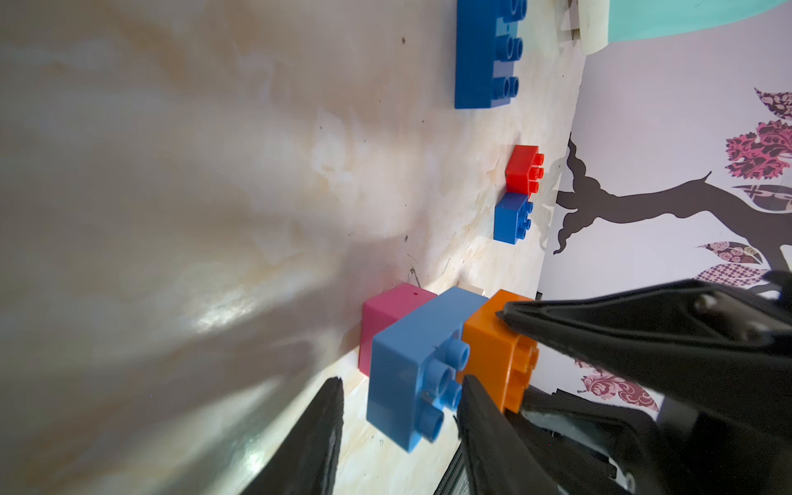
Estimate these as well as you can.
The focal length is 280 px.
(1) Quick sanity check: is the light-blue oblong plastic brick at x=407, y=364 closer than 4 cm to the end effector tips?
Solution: yes
